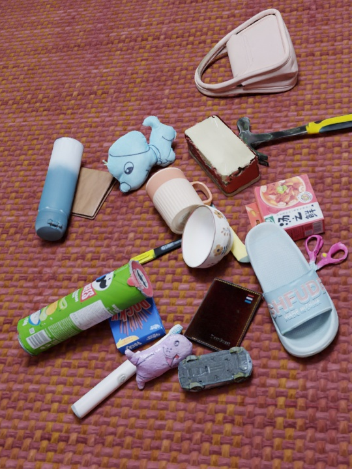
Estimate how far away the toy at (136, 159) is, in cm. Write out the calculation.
Edges: (112, 176), (174, 129)
Real size parallel to the image plane: about 15.8 cm
Apparent size = sqrt((174 - 112)^2 + (176 - 129)^2) = 78 px
Focal length: about 600 px
Depth = focal length * real size / apparent size = 600 * 15.8 / 78 = 121.5 cm
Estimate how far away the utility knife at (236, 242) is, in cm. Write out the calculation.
Edges: (212, 205), (245, 263)
Real size parallel to the image plane: about 12.4 cm
Apparent size = sqrt((245 - 212)^2 + (263 - 205)^2) = 67 px
Depth = focal length * real size / apparent size = 600 * 12.4 / 67 = 111.0 cm
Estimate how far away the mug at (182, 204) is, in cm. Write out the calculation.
Edges: (153, 174), (192, 212)
Real size parallel to the image plane: about 10.5 cm
Apparent size = sqrt((192 - 153)^2 + (212 - 174)^2) = 54 px
Depth = focal length * real size / apparent size = 600 * 10.5 / 54 = 116.7 cm
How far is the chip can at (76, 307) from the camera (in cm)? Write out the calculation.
Edges: (18, 340), (146, 275)
Real size parallel to the image plane: about 24.6 cm
Apparent size = sqrt((146 - 18)^2 + (340 - 275)^2) = 144 px
Depth = focal length * real size / apparent size = 600 * 24.6 / 144 = 102.5 cm
